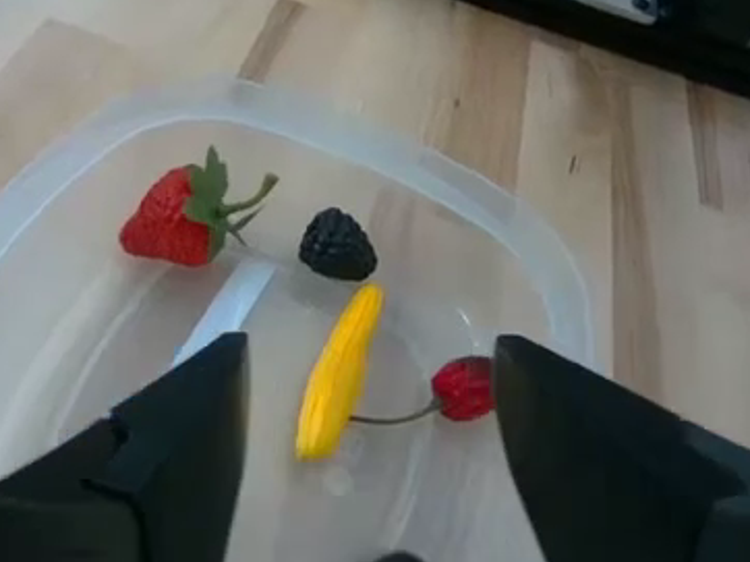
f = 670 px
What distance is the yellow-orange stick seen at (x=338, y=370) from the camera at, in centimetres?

20.1cm.

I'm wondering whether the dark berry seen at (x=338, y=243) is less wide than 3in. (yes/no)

Yes.

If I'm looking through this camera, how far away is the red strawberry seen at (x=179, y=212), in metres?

0.205m.

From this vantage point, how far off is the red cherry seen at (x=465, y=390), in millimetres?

203mm.

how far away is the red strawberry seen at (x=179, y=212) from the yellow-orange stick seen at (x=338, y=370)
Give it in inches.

2.7in.

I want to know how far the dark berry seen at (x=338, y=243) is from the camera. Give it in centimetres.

22.5cm.

